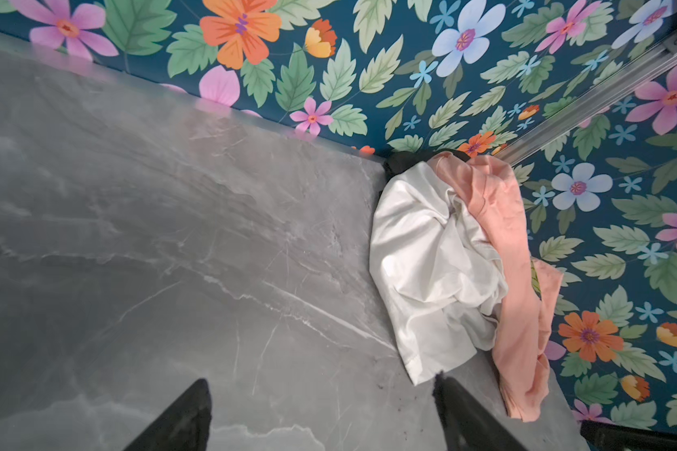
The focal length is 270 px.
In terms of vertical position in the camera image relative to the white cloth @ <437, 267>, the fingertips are further down.
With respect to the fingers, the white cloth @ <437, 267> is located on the right.
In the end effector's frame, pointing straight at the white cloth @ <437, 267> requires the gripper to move down.
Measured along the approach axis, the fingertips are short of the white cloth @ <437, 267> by 216 millimeters.
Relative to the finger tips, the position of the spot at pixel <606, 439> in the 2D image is lower.
